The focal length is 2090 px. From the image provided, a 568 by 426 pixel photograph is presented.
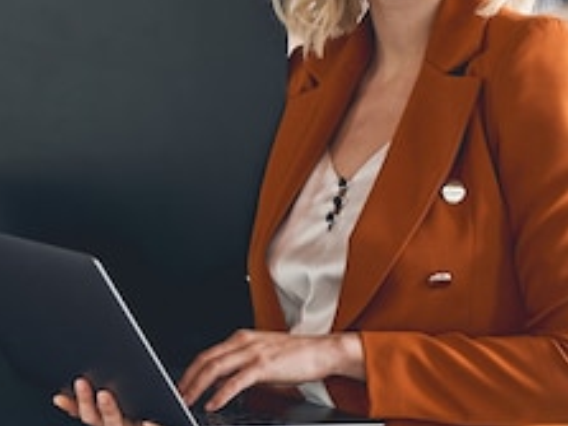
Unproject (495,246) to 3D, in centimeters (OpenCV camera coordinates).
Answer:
(20, 3, 204)

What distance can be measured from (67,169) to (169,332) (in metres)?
0.24

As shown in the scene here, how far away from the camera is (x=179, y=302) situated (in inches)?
101

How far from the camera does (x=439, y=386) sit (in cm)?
201

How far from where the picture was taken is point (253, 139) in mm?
2568

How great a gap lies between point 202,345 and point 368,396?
23.2 inches

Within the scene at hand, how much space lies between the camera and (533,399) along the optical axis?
2003 mm

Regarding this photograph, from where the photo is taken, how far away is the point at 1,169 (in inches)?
99.7

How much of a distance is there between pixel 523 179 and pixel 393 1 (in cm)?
27

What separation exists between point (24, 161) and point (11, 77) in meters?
0.10

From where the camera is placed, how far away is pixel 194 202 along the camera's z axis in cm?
255

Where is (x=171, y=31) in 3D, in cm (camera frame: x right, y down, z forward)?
(-14, -22, 255)

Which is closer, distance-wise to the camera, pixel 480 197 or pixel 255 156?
pixel 480 197

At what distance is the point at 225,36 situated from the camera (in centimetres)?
255

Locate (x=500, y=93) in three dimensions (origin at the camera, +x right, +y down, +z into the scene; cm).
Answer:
(21, -12, 203)

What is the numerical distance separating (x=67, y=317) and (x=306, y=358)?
23 centimetres

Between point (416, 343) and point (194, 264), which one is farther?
point (194, 264)

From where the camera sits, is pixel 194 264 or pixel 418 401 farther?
pixel 194 264

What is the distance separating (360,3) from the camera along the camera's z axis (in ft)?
7.46

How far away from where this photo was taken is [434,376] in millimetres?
2007

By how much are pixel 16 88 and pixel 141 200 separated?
205 mm
